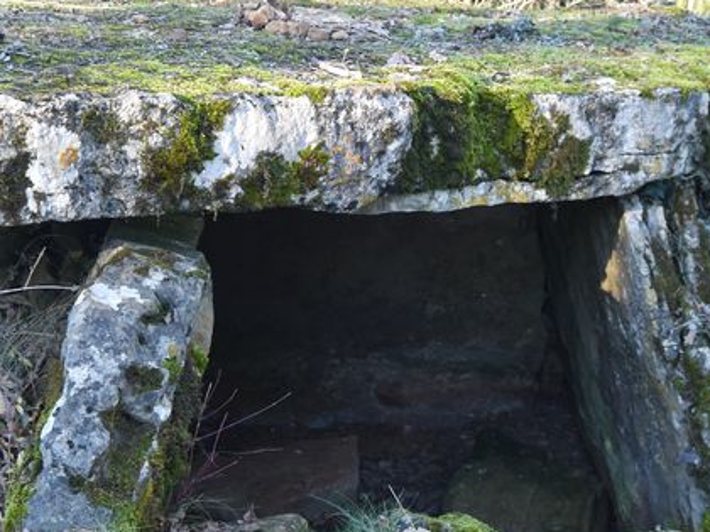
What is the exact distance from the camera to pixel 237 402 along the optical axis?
6.26m

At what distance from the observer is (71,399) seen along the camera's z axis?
3453 millimetres

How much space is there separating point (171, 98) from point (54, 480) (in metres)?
1.30

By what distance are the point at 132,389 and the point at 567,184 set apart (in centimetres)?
196

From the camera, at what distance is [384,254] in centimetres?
653

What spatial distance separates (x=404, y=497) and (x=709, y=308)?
6.35 ft

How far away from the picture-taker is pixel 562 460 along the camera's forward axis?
5.84 metres

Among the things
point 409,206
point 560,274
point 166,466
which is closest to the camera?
point 166,466

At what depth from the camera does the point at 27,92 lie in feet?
11.8

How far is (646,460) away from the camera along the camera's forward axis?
482 cm

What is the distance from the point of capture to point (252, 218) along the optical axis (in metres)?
6.29

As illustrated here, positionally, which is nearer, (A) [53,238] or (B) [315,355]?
(A) [53,238]

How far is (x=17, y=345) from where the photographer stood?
3.95m

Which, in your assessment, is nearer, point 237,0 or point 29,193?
point 29,193

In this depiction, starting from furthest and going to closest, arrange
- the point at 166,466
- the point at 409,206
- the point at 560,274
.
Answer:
the point at 560,274
the point at 409,206
the point at 166,466

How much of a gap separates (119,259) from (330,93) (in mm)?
949

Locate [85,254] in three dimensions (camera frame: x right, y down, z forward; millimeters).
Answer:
(-1084, -49, 4387)

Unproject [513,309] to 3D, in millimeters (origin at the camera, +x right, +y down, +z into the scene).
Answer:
(922, 253, 6508)

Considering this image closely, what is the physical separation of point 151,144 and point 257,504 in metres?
1.92

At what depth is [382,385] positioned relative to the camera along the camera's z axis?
6572 mm

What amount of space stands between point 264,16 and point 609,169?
2027 millimetres

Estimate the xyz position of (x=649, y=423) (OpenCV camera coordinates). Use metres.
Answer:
(1.25, 0.66, 4.74)
